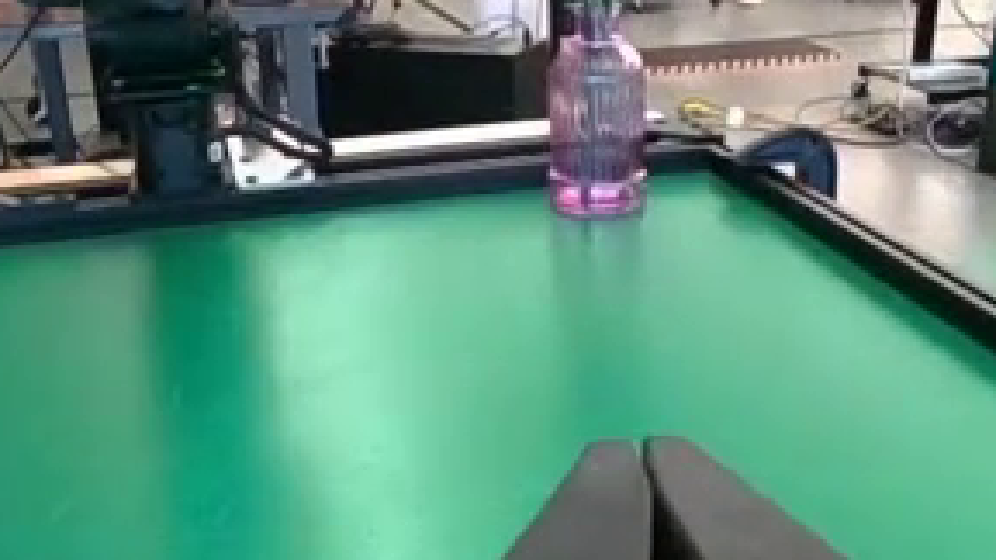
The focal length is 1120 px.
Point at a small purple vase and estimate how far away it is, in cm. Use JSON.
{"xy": [596, 81], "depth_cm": 69.9}
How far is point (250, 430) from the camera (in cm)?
50.2
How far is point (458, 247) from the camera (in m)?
0.707
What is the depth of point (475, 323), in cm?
60.1
